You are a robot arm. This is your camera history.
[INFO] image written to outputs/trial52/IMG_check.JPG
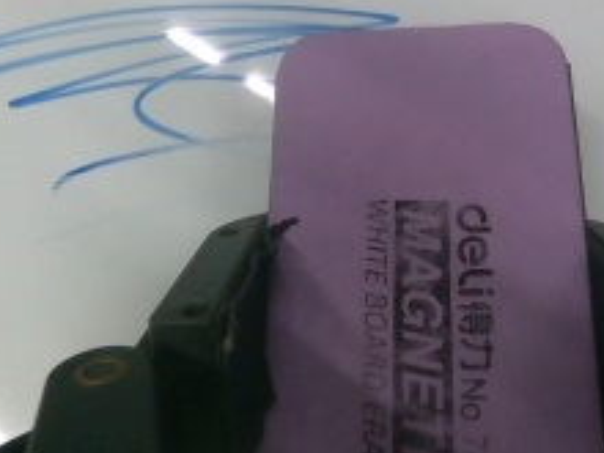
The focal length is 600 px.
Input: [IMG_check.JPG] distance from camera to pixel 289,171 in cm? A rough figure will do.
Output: approximately 9 centimetres
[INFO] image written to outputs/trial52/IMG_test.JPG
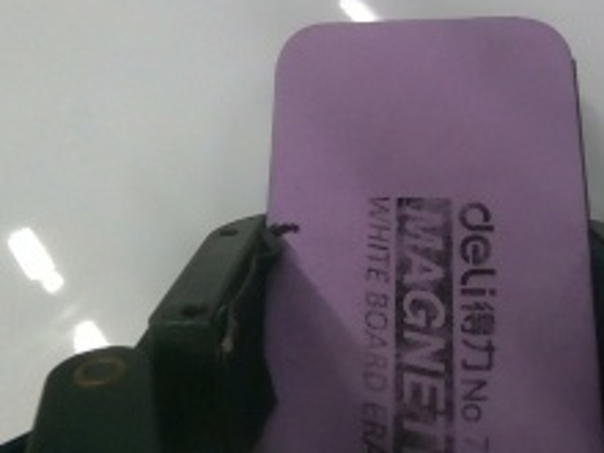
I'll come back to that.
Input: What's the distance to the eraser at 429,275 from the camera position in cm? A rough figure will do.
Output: approximately 8 centimetres
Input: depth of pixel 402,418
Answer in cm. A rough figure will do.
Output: approximately 8 centimetres
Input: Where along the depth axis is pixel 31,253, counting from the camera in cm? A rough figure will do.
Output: approximately 14 centimetres
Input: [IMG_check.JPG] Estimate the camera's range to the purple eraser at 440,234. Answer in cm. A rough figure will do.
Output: approximately 8 centimetres
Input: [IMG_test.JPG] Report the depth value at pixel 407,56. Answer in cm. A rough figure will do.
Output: approximately 9 centimetres
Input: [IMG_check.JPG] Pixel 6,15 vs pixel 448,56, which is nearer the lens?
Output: pixel 448,56
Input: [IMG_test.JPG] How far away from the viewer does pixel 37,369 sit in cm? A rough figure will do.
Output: approximately 13 centimetres
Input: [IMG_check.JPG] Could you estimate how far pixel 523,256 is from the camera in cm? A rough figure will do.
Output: approximately 8 centimetres
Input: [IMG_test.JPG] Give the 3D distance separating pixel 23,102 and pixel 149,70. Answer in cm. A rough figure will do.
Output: approximately 3 centimetres
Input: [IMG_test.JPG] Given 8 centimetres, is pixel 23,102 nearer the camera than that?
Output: no
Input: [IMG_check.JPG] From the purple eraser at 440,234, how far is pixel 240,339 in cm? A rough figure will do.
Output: approximately 3 centimetres
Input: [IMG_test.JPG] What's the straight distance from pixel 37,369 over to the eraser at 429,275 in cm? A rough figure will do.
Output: approximately 9 centimetres
